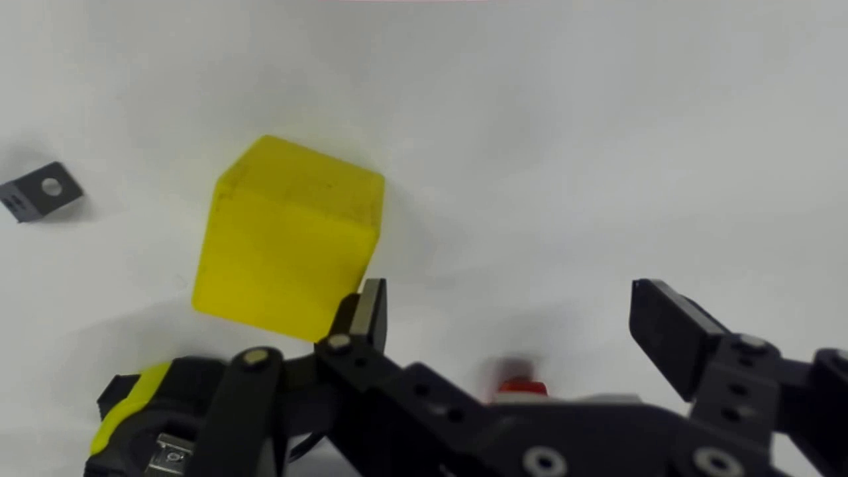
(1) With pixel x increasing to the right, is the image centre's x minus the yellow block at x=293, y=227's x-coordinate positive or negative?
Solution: positive
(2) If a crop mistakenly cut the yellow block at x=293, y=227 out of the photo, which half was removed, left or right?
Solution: left
